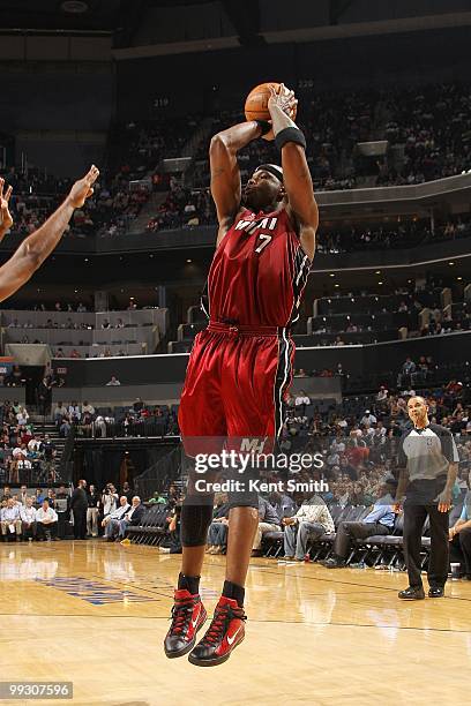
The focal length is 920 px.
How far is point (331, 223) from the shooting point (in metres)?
38.3

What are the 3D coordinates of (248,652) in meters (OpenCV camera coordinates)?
(0.09, 1.98, 6.11)

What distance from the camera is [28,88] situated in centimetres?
4472

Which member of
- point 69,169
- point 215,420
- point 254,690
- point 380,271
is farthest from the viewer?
point 69,169

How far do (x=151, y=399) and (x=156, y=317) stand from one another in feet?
14.3

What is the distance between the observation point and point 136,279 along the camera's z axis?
3959cm

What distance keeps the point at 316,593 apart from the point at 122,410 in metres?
23.8

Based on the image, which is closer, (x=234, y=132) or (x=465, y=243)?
(x=234, y=132)

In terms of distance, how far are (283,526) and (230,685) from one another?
10577 mm

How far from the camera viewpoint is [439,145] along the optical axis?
123 feet

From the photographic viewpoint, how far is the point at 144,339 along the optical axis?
37.1 metres

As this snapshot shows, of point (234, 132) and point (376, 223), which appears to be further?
point (376, 223)

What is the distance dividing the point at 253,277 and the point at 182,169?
1529 inches

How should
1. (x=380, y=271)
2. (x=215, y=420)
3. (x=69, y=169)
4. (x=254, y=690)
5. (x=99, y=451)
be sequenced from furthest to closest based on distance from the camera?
(x=69, y=169)
(x=380, y=271)
(x=99, y=451)
(x=254, y=690)
(x=215, y=420)

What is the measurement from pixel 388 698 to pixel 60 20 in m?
44.0

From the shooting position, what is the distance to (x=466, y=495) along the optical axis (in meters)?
11.5

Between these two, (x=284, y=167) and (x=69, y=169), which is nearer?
(x=284, y=167)

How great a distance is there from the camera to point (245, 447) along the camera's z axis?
3969mm

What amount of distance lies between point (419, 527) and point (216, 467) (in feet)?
19.2

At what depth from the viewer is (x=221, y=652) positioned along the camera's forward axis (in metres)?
3.81

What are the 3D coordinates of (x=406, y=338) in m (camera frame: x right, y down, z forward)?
(5.97, -0.50, 32.09)

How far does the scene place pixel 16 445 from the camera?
94.2 feet

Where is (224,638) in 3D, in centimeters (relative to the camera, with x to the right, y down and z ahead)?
(-5, 120, 387)
